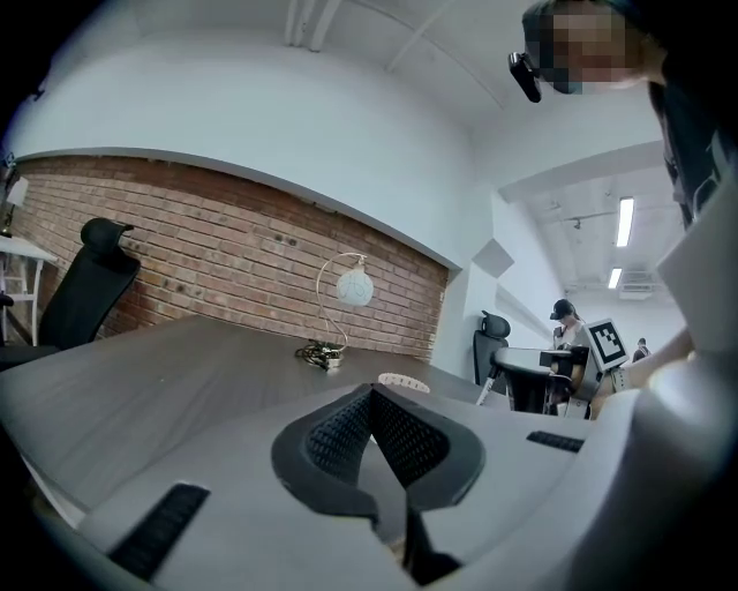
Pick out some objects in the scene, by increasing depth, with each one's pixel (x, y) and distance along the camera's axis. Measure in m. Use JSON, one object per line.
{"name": "white plastic basket", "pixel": [388, 379], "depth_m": 0.297}
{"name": "white table lamp", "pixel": [354, 286], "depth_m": 0.566}
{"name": "black office chair", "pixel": [494, 331], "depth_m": 1.029}

